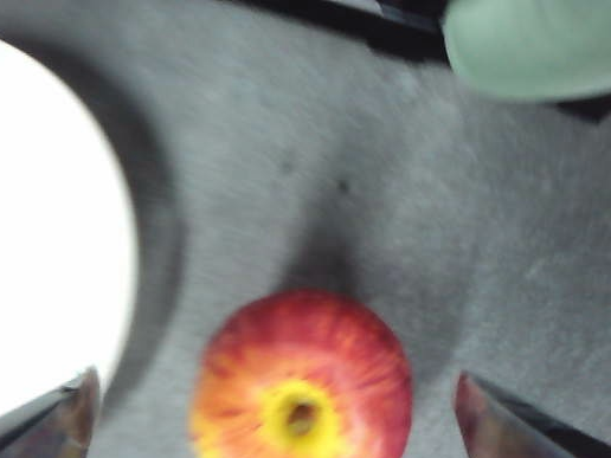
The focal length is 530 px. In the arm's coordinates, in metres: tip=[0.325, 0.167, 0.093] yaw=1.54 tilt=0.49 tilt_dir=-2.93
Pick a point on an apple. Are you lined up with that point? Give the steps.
Apple: pixel (300, 420)
Spot straight below the gripper: (285, 380)
Gap right in the picture ≈ 0.003 m
Gap up in the picture ≈ -0.011 m
Picture right, in the arm's axes = (cos(yaw), sin(yaw)) = (cos(1.54), sin(1.54)) = (0.031, 1.000)
Picture up, in the arm's axes = (-sin(yaw), cos(yaw)) = (-1.000, 0.031)
Move = gap right * picture right + gap up * picture up = 0.003 * (0.031, 1.000) + (-0.011) * (-1.000, 0.031) = (0.011, 0.003) m
Target = tip + move = (0.325, 0.167) + (0.011, 0.003) = (0.336, 0.170) m
Distance to move = sqrt(0.011^2 + 0.003^2) = 0.011 m
Lined up (within 0.02 m)? 0.011 < 0.02, so yes
